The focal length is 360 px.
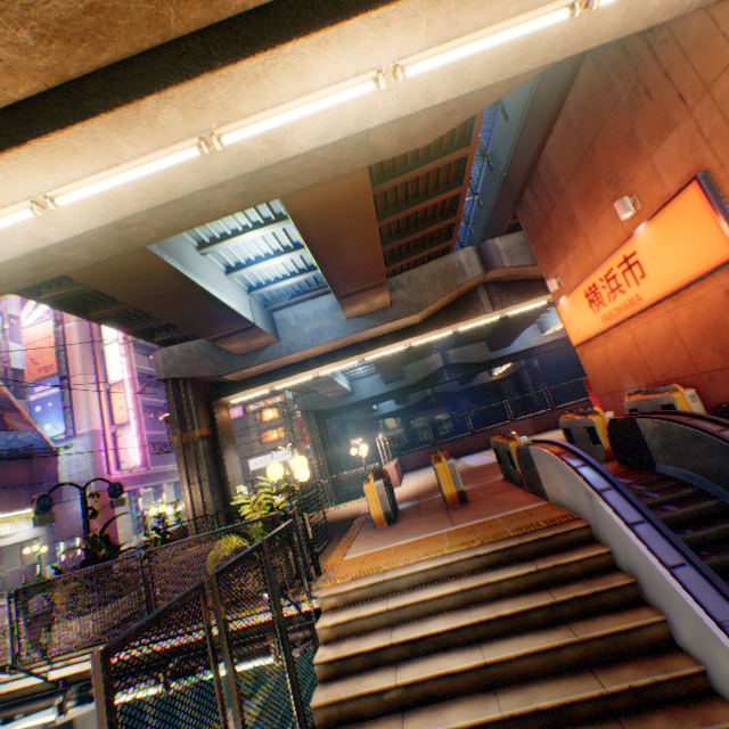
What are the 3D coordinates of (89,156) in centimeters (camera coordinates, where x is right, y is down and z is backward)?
(-345, -261, -457)

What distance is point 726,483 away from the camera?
5.03 meters

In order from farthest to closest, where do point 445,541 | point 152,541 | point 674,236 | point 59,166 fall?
point 152,541 > point 674,236 > point 445,541 > point 59,166

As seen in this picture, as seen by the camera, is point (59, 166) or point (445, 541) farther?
point (445, 541)

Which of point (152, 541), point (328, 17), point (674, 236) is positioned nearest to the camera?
point (328, 17)

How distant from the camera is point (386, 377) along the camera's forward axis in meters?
34.6

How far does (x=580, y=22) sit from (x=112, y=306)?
15.0 m

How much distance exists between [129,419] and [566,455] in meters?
31.6

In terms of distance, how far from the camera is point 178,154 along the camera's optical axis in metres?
4.86

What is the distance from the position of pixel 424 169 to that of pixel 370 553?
33.5 feet

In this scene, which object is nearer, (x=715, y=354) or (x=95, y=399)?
(x=715, y=354)

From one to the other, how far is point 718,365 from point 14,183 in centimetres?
1224

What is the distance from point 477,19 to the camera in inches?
171

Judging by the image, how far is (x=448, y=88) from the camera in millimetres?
5098

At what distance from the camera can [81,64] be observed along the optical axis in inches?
164

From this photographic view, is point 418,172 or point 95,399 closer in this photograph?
point 418,172

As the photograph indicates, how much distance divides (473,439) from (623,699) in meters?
17.0

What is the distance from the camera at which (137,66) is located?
4.22 meters

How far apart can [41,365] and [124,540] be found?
1893 cm

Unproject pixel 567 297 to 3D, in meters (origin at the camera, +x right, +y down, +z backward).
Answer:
(6.67, -2.19, -11.95)

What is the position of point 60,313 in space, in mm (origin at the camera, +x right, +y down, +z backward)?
(-24334, -4063, -29219)

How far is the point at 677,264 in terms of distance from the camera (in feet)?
24.4

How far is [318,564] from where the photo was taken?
6.29 metres
